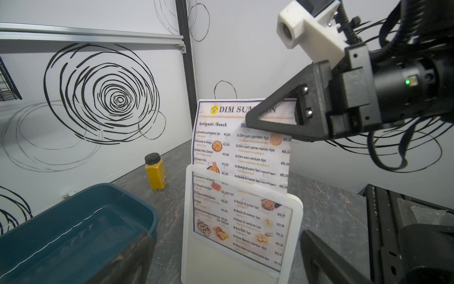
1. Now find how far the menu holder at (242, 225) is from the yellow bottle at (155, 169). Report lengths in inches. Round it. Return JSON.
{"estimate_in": 14}
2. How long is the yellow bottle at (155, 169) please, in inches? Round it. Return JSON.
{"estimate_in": 4}
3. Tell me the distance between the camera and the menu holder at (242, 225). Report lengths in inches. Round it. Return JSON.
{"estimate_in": 8}
